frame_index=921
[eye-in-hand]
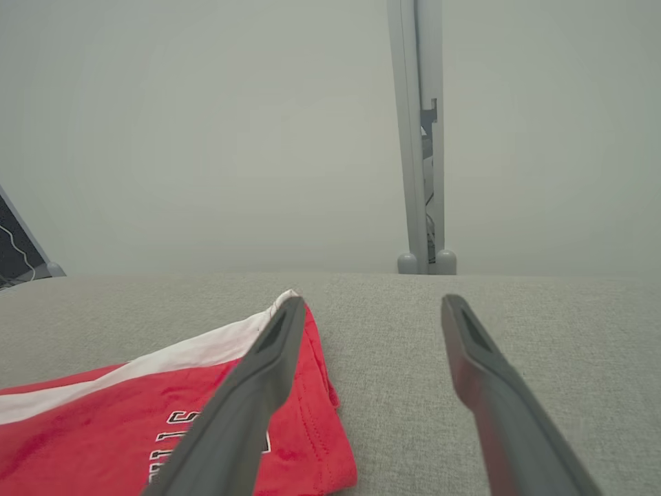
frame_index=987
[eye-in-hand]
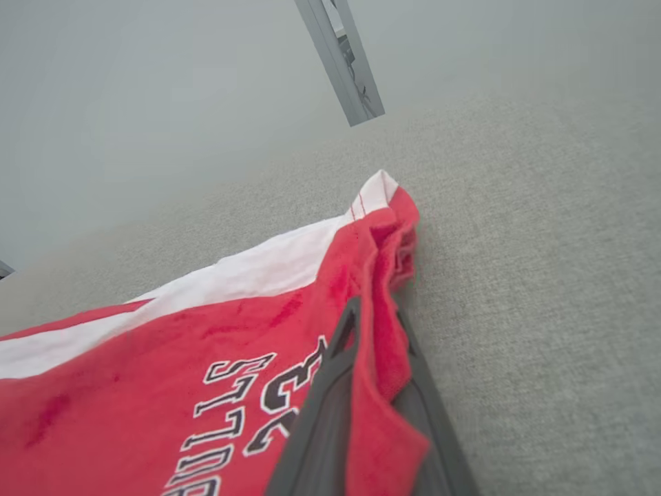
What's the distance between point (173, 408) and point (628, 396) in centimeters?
15.0

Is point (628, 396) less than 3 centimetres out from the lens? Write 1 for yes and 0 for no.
0

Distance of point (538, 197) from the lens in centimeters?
14.6

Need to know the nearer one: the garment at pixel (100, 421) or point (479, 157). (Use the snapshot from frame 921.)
garment at pixel (100, 421)

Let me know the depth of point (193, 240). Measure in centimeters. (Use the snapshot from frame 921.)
80.1

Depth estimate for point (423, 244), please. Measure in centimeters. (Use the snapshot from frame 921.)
64.5

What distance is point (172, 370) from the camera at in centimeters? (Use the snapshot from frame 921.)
23.6

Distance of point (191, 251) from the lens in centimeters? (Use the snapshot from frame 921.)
82.0

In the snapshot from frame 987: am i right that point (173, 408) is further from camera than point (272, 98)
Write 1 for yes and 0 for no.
0

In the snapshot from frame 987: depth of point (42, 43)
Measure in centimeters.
59.5

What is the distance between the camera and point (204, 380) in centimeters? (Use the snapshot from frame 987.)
13.3

